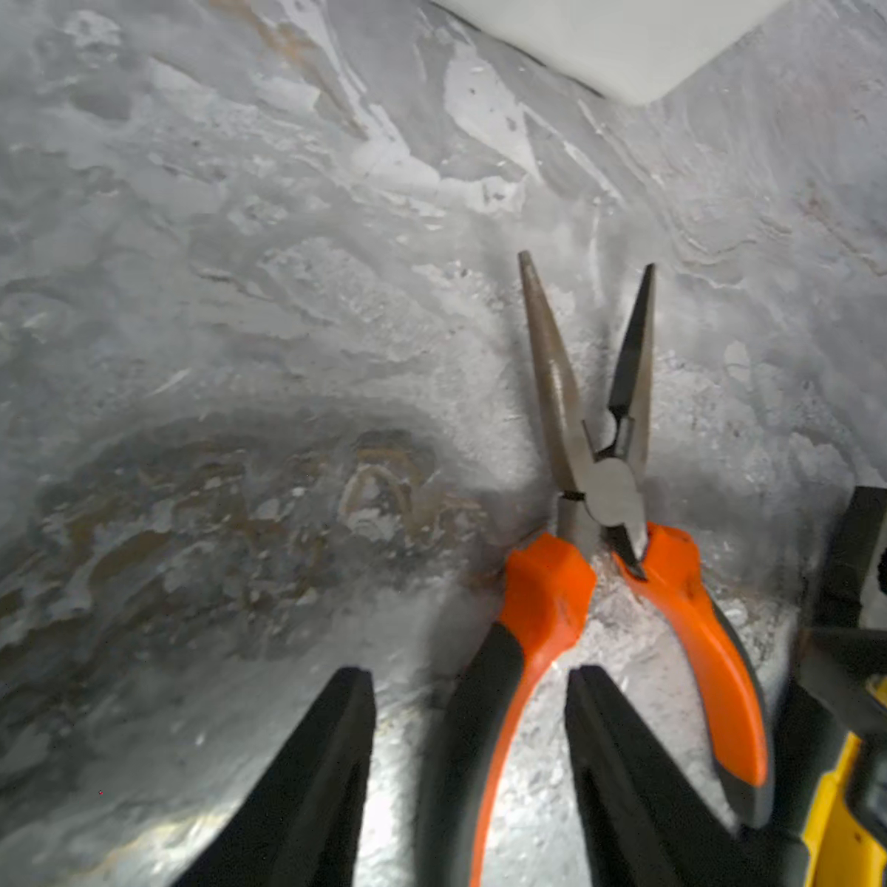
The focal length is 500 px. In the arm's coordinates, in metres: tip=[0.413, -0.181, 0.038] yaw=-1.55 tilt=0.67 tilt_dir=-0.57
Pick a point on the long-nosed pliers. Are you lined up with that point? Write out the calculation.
Long-nosed pliers: at (613, 491)
Going straight down, the gripper lands at: (427, 649)
Offset right in the picture ≈ 0.043 m
Offset up in the picture ≈ 0.034 m
Picture right, in the arm's axes = (cos(yaw), sin(yaw)) = (cos(-1.55), sin(-1.55)) = (0.021, -1.000)
Picture up, in the arm's axes = (-sin(yaw), cos(yaw)) = (1.000, 0.021)
Move = offset right · picture right + offset up · picture up = 0.043 · (0.021, -1.000) + 0.034 · (1.000, 0.021) = (0.035, -0.042) m
Goal = tip + move = (0.413, -0.181) + (0.035, -0.042) = (0.448, -0.223) m
Distance to move = √(0.035² + (-0.042)²) = 0.055 m
Lined up (within 0.02 m)? 0.055 ≥ 0.02, so no
